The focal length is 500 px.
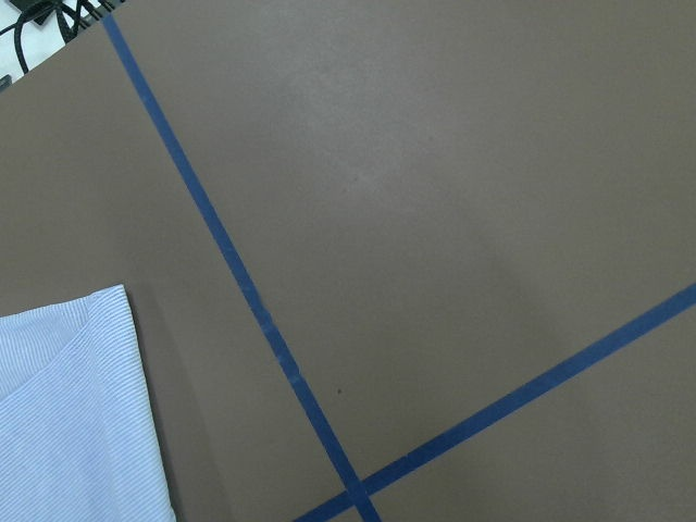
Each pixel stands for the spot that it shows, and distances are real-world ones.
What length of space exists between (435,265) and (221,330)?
5.85 inches

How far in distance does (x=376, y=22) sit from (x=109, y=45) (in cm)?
21.2

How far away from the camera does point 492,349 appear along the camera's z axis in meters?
0.30

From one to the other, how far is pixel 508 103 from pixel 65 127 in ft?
1.08

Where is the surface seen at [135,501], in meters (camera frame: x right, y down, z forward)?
(-0.129, 0.147, 0.303)

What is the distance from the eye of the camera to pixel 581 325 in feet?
0.97

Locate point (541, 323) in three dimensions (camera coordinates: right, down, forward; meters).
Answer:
(0.114, 0.038, 0.300)

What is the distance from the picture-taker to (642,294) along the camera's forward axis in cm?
29.2

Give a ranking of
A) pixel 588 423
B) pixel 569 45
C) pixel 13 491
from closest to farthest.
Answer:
pixel 588 423
pixel 569 45
pixel 13 491

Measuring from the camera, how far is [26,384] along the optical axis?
0.36 meters

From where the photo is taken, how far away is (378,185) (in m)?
0.33

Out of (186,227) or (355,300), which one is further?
(186,227)

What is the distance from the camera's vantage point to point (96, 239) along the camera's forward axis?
1.209 feet

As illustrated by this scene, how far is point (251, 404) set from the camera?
1.069 feet

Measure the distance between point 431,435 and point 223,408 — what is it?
5.29 inches

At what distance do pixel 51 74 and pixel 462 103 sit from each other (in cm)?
32.4

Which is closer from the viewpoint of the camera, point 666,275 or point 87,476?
point 666,275

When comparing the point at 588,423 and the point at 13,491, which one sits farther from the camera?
the point at 13,491

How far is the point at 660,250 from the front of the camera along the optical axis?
0.963 ft

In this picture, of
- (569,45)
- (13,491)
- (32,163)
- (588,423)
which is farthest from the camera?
(32,163)

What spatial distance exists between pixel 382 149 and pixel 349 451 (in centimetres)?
19.5

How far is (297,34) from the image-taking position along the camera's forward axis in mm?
364

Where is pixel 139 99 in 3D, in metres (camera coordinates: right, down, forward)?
(-0.159, -0.121, 0.381)
